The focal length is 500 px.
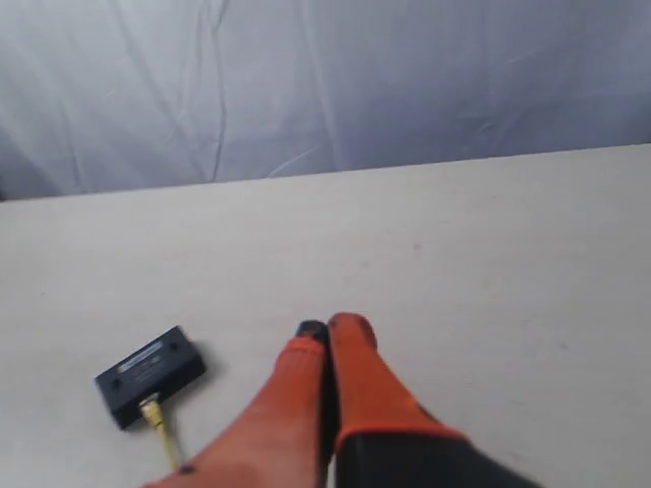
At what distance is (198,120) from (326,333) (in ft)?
2.662

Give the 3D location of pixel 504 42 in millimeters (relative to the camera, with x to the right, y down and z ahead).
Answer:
(236, -237, 662)

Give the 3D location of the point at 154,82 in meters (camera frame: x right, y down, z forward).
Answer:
(-0.283, -0.233, 0.839)

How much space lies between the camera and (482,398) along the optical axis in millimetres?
381

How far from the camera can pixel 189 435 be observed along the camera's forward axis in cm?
41.1

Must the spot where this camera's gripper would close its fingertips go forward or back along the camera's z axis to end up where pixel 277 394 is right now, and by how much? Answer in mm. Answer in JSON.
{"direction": "back", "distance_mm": 37}

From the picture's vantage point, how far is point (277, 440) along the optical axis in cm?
7.0

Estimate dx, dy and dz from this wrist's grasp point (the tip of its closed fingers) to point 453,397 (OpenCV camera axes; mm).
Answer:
(97, 100, 266)

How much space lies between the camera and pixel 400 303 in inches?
18.89

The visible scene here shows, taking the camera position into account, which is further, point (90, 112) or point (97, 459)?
point (90, 112)

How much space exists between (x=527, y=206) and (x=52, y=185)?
2.965 ft

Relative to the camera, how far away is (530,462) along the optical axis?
335 millimetres

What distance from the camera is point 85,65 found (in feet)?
2.766

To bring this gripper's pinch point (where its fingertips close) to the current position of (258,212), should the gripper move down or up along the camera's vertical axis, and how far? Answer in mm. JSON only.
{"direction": "up", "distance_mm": 47}

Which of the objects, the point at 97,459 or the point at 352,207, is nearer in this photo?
the point at 97,459

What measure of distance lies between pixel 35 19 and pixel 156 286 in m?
0.525

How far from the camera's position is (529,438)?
348 millimetres

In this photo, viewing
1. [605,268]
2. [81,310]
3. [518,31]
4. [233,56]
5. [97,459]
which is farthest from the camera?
[233,56]

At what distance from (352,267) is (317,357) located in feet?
1.451

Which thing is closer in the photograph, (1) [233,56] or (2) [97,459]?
(2) [97,459]

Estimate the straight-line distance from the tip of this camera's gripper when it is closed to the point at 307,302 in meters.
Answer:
0.392

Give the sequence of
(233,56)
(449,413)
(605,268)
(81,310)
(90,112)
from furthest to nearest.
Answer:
1. (90,112)
2. (233,56)
3. (81,310)
4. (605,268)
5. (449,413)

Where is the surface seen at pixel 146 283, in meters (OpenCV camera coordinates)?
(-0.210, 0.072, 0.598)

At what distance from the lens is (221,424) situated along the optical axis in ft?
1.357

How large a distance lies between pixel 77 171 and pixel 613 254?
918 millimetres

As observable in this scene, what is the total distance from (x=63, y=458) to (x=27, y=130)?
729mm

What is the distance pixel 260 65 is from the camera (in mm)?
774
